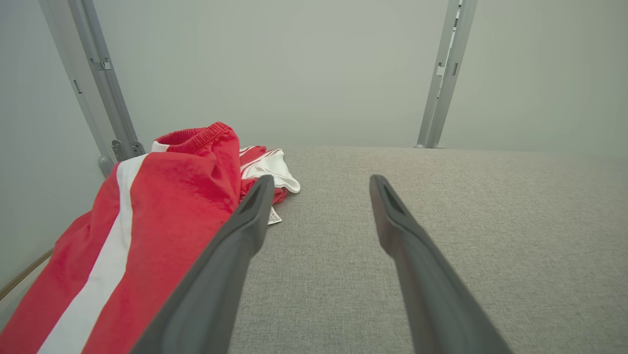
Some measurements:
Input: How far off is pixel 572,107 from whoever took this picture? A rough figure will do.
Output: About 73 cm
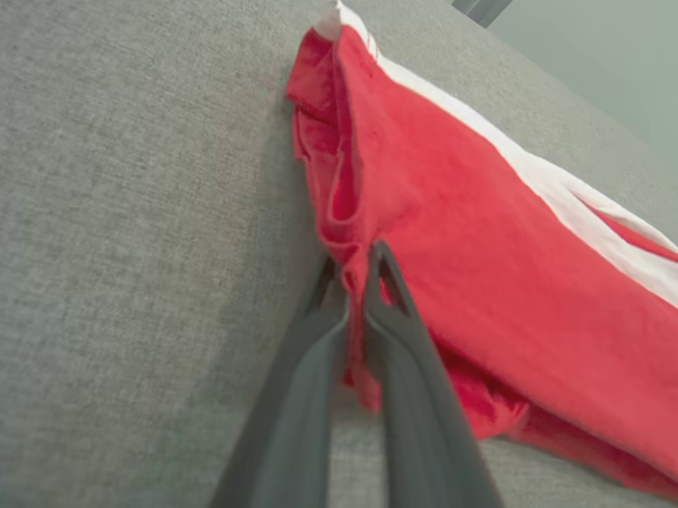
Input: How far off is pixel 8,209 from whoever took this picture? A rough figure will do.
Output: About 10 cm
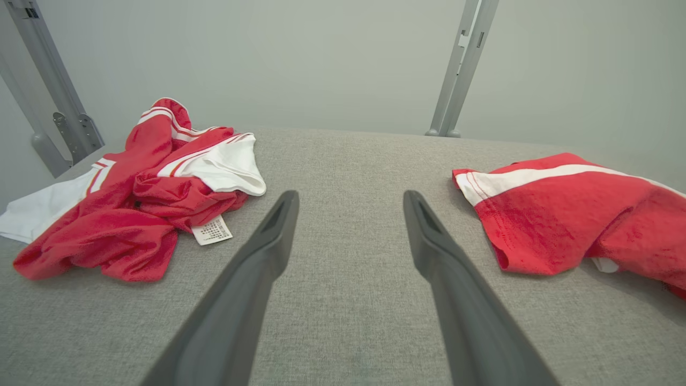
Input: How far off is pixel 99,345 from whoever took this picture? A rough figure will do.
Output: About 16 cm
